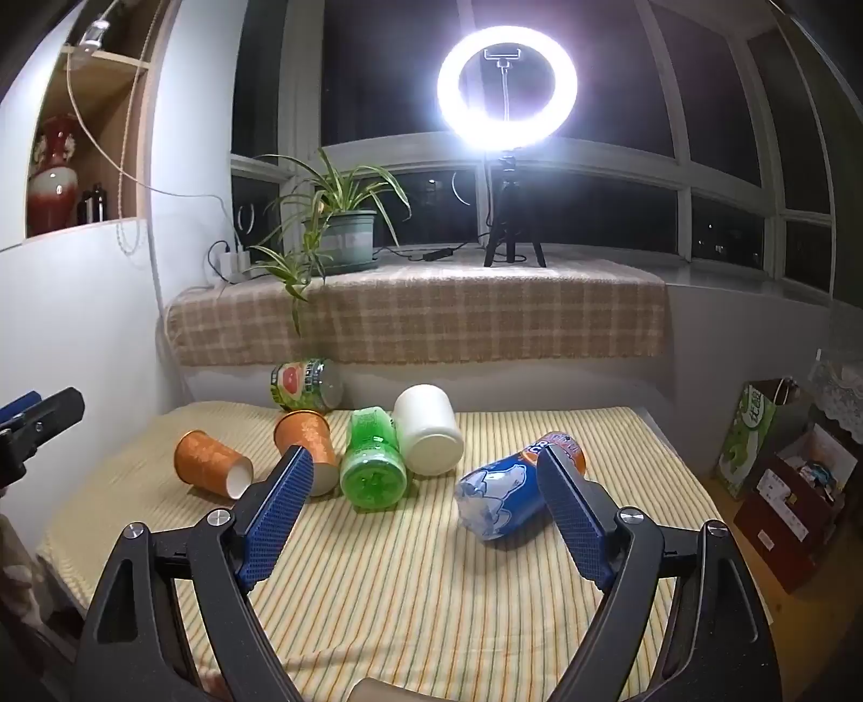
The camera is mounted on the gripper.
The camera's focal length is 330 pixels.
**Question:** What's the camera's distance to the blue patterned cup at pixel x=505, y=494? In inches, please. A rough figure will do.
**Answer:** The blue patterned cup at pixel x=505, y=494 sits about 10 inches away.

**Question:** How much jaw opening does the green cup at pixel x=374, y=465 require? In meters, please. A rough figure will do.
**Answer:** Just about 0.06 meters.

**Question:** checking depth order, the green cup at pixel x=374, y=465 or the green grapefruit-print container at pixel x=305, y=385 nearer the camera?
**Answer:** The green cup is in front.

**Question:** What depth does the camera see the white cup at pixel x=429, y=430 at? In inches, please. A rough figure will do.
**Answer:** Roughly 13 inches from the viewpoint.

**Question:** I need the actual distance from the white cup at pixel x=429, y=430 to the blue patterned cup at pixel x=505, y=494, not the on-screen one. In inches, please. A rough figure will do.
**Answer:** Roughly 4 inches.

